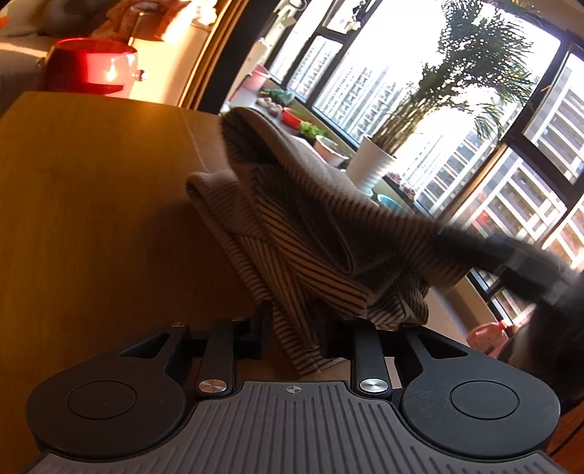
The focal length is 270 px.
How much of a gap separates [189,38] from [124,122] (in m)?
0.58

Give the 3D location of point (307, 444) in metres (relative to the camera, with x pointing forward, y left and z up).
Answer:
(0.044, -0.003, -0.041)

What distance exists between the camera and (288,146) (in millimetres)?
163

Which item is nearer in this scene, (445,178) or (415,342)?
(415,342)

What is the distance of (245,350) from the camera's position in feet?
0.31

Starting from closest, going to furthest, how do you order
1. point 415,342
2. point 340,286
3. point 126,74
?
point 415,342 → point 340,286 → point 126,74

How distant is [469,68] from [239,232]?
2.07 m

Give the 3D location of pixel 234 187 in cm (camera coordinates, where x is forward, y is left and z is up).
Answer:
(21.0, 4.5, 4.2)

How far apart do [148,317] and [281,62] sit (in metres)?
4.03

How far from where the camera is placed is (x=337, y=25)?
2.43 metres

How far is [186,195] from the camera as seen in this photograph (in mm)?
231

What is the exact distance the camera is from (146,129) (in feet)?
0.90

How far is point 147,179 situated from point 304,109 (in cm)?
290.2

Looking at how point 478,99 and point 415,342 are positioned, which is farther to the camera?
point 478,99

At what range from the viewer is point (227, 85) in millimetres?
1282

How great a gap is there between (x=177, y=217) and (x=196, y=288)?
6.8 cm

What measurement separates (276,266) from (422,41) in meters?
2.65

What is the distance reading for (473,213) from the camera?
1.69m

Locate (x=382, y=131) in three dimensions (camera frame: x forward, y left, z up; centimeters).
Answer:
(180.7, -66.3, 80.3)

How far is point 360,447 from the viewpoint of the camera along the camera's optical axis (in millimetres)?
42

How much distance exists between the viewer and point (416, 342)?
0.08 metres

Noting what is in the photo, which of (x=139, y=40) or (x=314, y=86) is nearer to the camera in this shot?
(x=139, y=40)

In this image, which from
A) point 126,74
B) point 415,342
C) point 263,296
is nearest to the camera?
point 415,342
